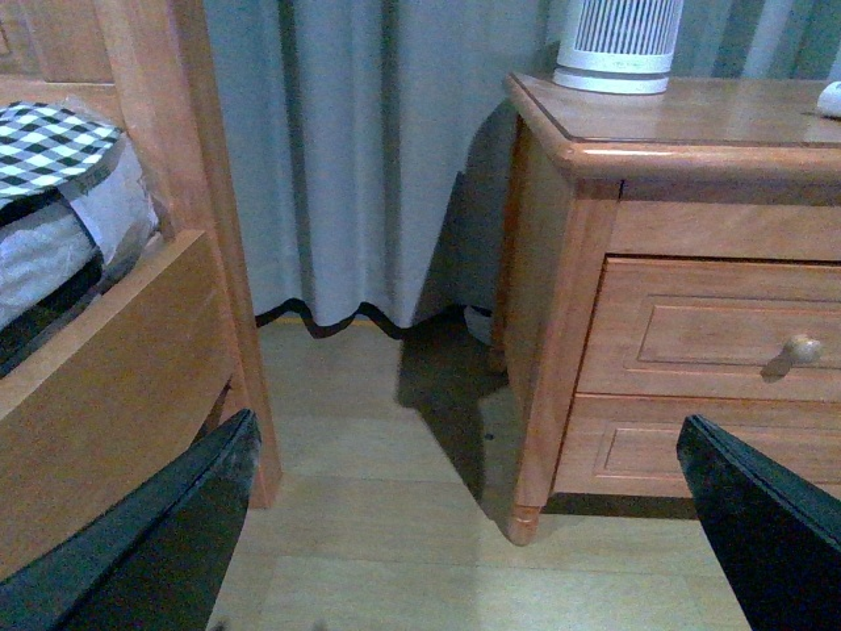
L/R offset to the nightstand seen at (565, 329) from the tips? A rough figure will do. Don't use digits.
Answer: twelve centimetres right
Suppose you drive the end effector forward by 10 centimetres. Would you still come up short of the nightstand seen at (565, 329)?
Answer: yes
